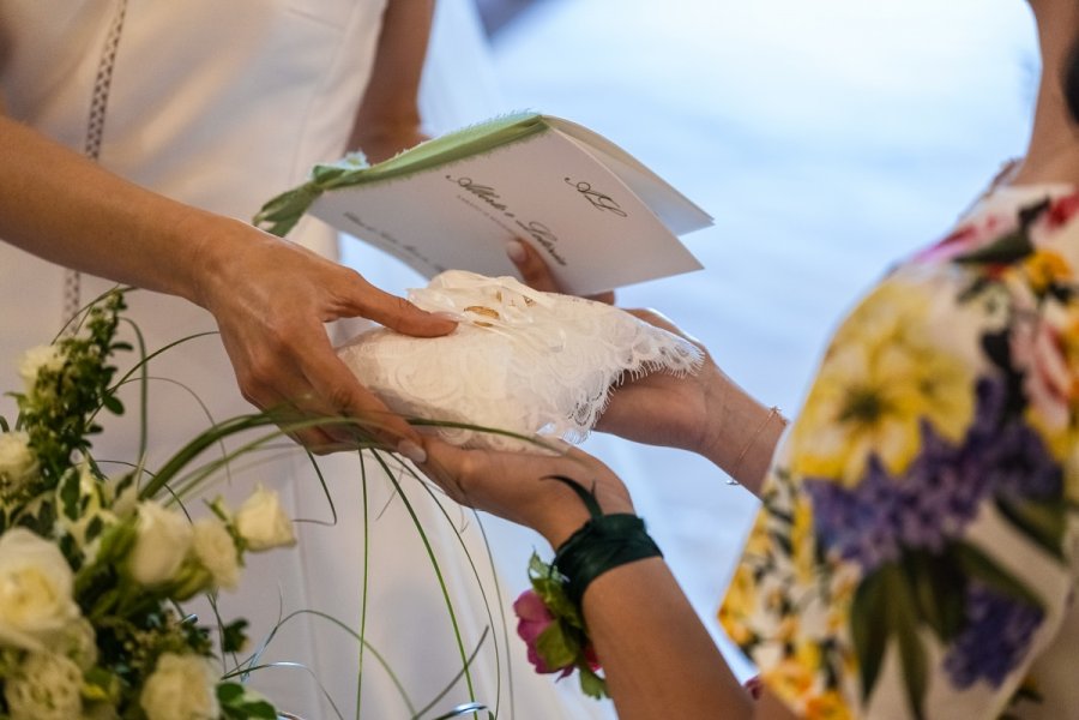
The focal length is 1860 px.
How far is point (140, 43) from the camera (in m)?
1.050
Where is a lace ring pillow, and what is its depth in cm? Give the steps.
Pixel: (511, 360)
Endpoints: (345, 364), (701, 357)
Size in pixels = √((701 - 345)² + (364 - 357)²) = 356 px
Physical size ≈ 17.1 cm
Distance = focal length × physical size / size in pixels = 1860 × 17.1 / 356 = 89.3 cm
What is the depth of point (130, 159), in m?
1.078
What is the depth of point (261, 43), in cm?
107.2
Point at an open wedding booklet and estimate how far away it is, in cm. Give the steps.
Pixel: (507, 203)
Endpoints: (266, 203), (709, 217)
Size in pixels = √((709 - 266)² + (217 - 203)²) = 443 px
Physical size ≈ 23.0 cm
Distance = focal length × physical size / size in pixels = 1860 × 23.0 / 443 = 96.6 cm
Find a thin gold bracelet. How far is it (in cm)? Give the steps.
Pixel: (753, 442)
Endpoints: (727, 483), (778, 406)
Size in pixels = √((778 - 727)² + (483 - 406)²) = 92 px
Physical size ≈ 5.0 cm
Distance = focal length × physical size / size in pixels = 1860 × 5.0 / 92 = 101.1 cm
